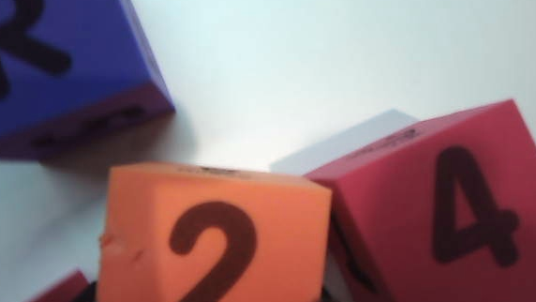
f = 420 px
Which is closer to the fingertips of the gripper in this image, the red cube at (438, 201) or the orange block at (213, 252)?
the orange block

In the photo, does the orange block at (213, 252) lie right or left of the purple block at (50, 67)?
right

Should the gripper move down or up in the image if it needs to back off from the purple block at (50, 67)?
down

